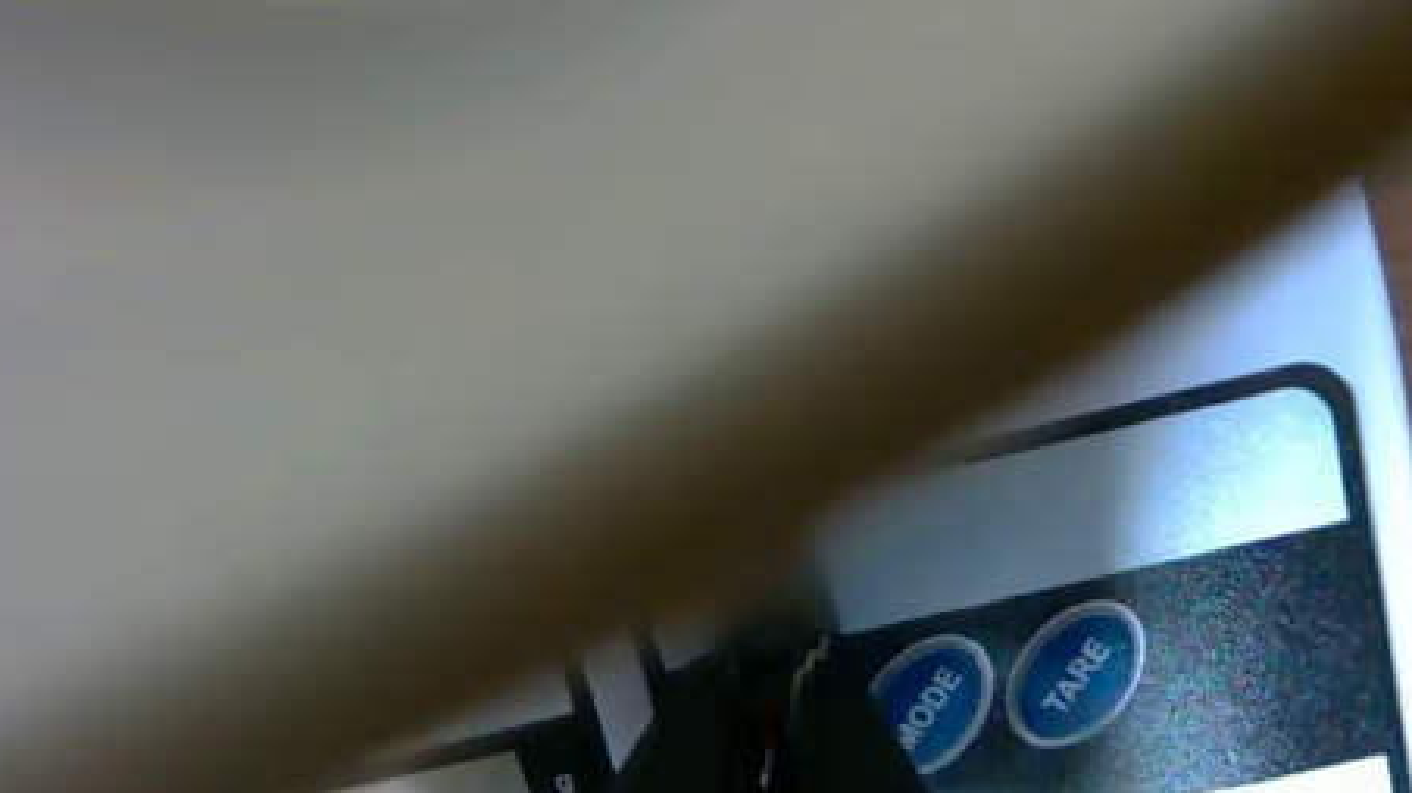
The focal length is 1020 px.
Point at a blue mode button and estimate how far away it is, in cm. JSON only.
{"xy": [929, 700], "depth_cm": 9.4}
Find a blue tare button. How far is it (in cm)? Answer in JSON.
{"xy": [1073, 669], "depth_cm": 9.3}
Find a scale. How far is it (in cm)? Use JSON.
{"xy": [1138, 476], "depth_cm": 9.0}
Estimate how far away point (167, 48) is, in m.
0.10
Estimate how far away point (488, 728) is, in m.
0.10
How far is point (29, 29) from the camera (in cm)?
10.4
